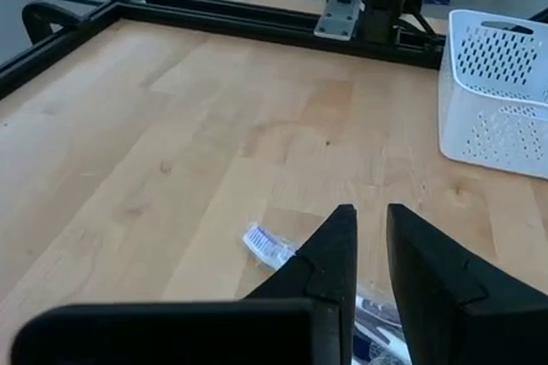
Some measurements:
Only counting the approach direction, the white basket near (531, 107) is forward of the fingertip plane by 22.3 cm.
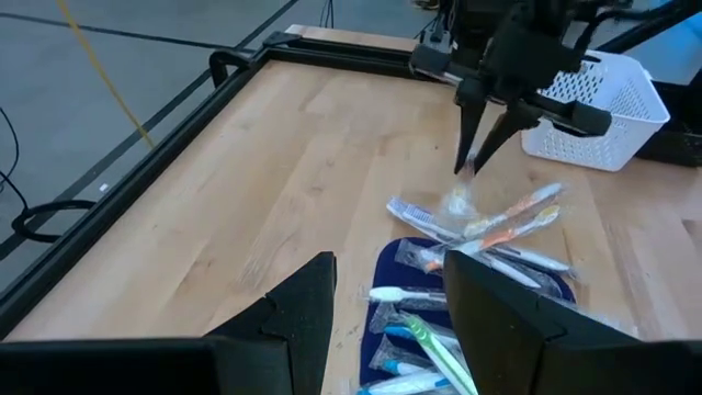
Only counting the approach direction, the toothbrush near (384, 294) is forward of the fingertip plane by 17.7 cm.
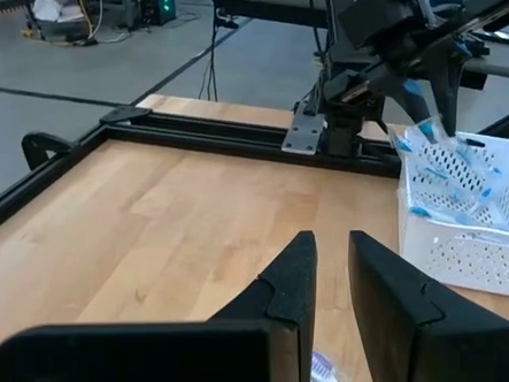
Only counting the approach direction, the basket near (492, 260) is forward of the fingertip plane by 19.6 cm.
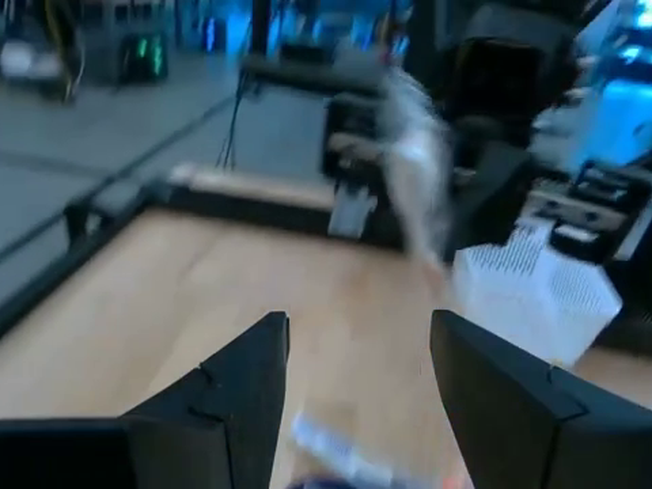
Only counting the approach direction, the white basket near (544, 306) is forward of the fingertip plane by 28.0 cm.
